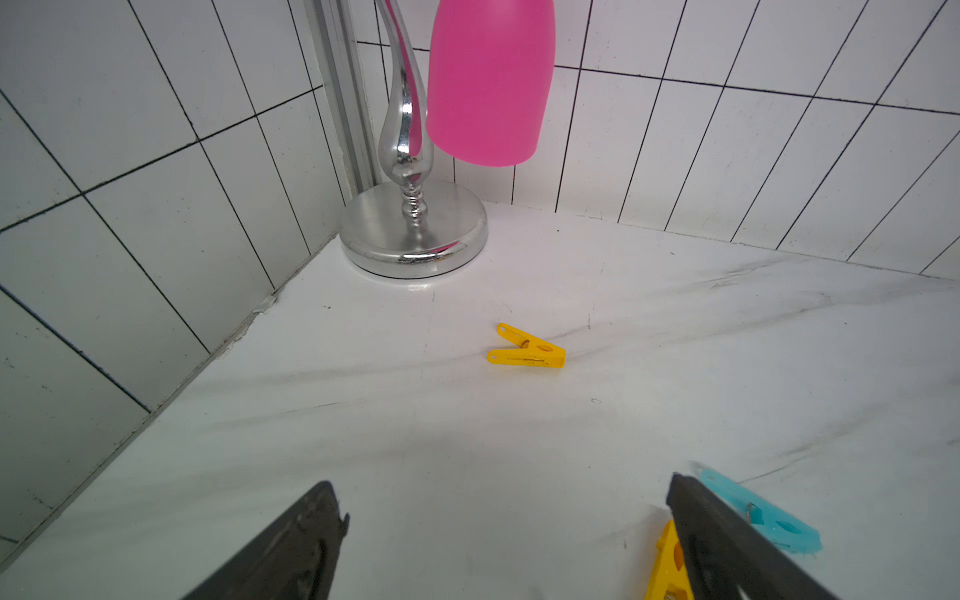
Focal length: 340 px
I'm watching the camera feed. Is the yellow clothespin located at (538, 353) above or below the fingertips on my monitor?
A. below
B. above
B. above
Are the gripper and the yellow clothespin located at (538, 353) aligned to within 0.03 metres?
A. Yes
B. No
B. No
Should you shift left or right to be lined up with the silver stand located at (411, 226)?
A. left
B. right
A. left
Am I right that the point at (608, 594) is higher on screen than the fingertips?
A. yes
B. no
B. no
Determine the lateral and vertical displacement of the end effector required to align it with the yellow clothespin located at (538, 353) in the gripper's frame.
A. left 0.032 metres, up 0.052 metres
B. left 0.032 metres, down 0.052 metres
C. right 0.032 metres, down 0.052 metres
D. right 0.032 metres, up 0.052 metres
C. right 0.032 metres, down 0.052 metres
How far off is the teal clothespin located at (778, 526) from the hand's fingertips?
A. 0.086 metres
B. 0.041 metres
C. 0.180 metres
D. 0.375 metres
C. 0.180 metres
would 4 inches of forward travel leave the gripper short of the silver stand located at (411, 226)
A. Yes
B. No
A. Yes
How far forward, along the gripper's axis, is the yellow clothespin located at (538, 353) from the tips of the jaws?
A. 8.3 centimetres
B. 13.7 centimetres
B. 13.7 centimetres
